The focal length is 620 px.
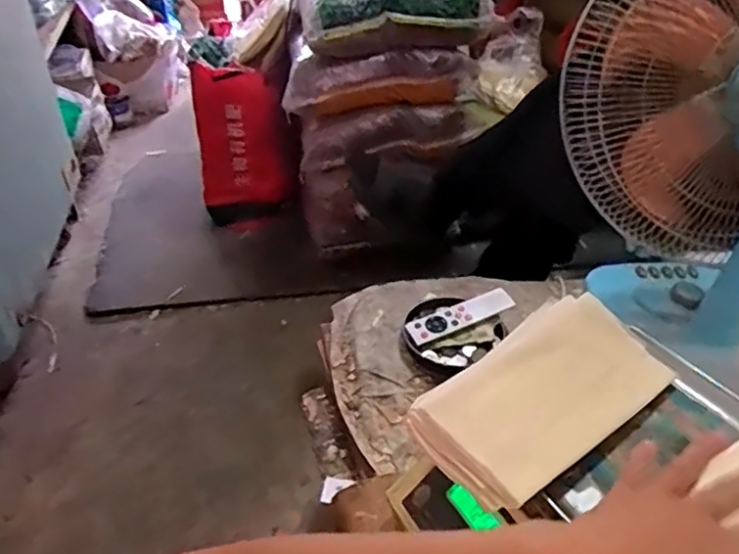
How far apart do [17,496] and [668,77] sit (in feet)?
4.187

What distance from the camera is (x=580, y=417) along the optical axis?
54.9 centimetres

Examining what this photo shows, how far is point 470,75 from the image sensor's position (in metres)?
1.490

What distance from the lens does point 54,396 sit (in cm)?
133.0

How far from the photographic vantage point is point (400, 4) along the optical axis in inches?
53.84

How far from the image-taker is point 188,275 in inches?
67.89

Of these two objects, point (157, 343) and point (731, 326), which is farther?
point (157, 343)

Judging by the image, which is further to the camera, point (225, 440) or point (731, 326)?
point (225, 440)

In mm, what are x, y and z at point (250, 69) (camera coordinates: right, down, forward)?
(-341, -592, 1762)

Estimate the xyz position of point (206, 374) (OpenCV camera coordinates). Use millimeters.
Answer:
(-388, 231, 1461)

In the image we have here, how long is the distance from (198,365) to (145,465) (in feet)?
0.921

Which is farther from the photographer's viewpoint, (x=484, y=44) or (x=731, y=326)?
(x=484, y=44)

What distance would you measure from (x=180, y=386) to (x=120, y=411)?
5.54 inches

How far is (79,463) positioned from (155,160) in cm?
146.4

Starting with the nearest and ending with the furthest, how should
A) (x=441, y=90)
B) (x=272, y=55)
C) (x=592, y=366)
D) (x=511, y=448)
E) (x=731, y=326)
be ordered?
(x=511, y=448) < (x=592, y=366) < (x=731, y=326) < (x=441, y=90) < (x=272, y=55)

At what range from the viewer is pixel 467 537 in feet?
1.163

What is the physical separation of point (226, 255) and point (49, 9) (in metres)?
1.195

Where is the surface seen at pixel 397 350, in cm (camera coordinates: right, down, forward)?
(3.7, 9.7, 81.8)

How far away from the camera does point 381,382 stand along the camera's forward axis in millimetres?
799

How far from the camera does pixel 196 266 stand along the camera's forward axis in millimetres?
1762

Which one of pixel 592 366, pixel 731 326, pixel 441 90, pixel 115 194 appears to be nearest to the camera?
pixel 592 366

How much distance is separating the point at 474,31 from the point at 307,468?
3.427 ft

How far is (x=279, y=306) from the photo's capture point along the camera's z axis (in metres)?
1.677
